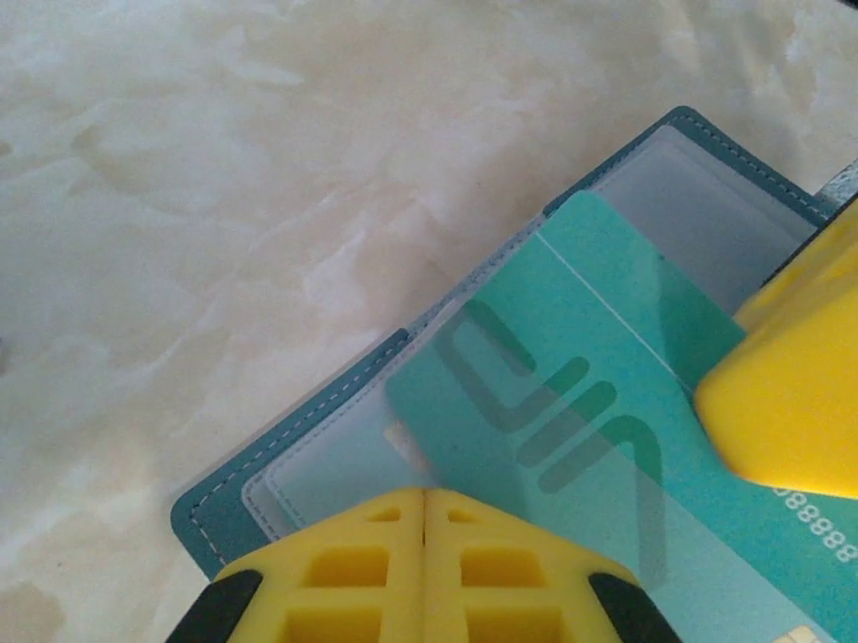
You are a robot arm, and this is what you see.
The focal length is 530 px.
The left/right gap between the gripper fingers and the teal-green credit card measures 20 mm right.
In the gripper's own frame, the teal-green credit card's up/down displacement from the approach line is 20 mm up.
